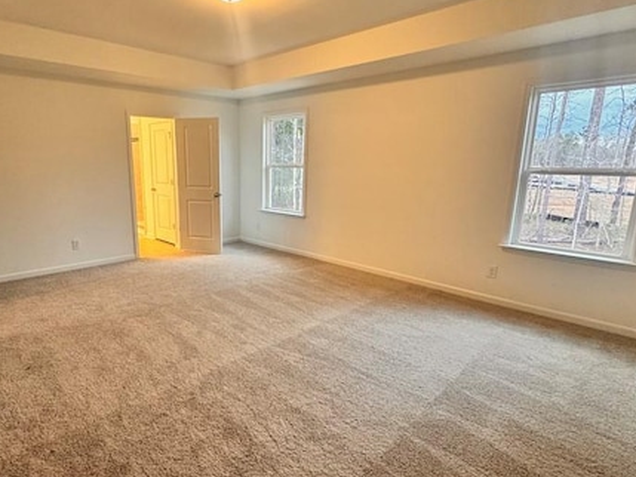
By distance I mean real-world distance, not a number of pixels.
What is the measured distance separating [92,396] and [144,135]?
5.24m

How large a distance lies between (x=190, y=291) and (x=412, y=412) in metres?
2.57

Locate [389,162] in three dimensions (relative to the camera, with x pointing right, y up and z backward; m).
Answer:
(0.77, 0.87, -4.62)

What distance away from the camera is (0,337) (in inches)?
106

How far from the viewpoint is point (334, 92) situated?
4954 millimetres

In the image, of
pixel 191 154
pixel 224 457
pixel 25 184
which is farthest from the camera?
pixel 191 154

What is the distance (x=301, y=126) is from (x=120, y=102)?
239 cm

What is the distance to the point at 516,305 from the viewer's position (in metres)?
3.97

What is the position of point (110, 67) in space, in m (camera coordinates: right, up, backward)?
(-2.25, 1.85, -3.95)

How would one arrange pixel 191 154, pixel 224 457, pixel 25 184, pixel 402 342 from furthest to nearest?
pixel 191 154
pixel 25 184
pixel 402 342
pixel 224 457

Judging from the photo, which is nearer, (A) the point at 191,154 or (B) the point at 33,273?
(B) the point at 33,273

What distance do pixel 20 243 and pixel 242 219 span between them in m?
3.26

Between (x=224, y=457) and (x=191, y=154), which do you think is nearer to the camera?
(x=224, y=457)

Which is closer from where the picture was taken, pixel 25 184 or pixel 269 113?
pixel 25 184

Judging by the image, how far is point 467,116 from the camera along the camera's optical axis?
4.03 meters

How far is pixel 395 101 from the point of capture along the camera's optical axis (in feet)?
14.7

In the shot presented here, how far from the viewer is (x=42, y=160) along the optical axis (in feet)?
13.3

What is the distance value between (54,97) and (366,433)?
462cm

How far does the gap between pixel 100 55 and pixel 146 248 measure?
2908 mm

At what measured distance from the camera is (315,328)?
3.27 metres

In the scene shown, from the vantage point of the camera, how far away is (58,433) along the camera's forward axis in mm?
1819

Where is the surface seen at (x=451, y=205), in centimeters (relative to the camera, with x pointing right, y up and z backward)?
(133, 34, -424)

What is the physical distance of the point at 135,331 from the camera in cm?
297
